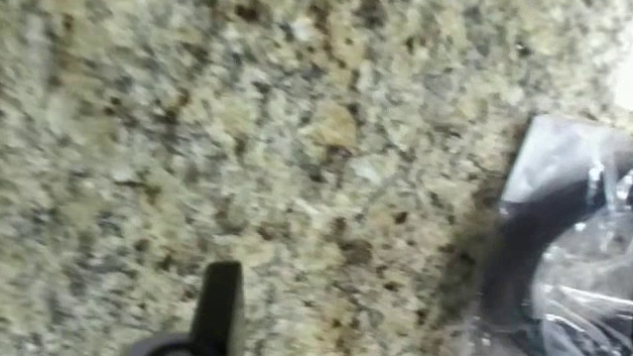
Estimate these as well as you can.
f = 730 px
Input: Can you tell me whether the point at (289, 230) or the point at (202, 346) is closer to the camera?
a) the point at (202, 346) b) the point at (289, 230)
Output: a
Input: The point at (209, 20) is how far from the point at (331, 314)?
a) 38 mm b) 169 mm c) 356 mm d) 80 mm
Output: b
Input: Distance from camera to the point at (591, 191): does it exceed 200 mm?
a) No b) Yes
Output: b
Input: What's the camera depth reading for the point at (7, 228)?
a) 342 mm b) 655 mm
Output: a
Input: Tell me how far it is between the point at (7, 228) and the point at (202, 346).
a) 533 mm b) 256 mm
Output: b
